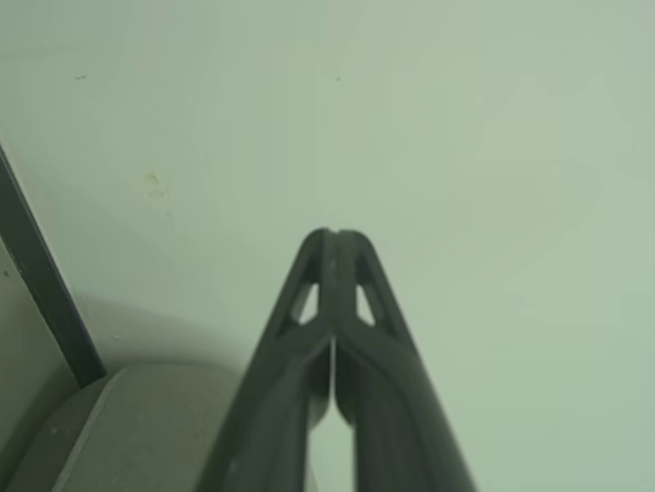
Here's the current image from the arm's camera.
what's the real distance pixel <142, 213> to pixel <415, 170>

31.7 cm

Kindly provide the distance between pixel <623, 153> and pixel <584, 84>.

8.9 cm

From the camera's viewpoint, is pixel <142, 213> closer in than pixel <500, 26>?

No

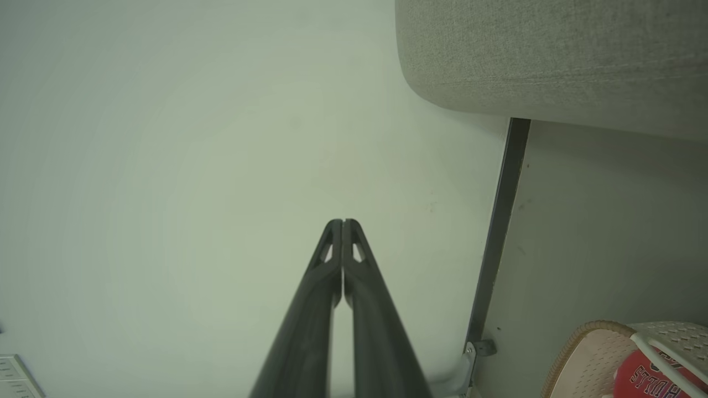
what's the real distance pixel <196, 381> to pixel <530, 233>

101.4 cm

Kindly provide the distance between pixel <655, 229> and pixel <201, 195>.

80.0 cm

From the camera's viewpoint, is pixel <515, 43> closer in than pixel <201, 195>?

Yes

